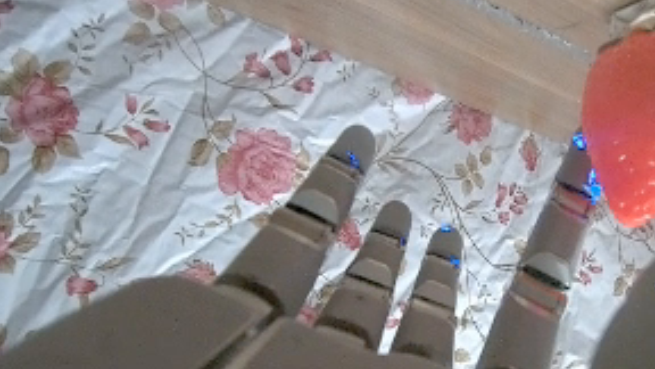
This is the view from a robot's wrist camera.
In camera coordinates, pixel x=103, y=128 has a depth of five hundred ninety millimetres.
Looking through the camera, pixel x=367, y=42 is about five hundred fifty-three millimetres away.
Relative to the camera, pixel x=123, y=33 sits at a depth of five hundred ninety-six millimetres.
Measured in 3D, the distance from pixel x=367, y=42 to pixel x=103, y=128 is two hundred seventy millimetres.
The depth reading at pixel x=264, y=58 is six hundred sixteen millimetres.
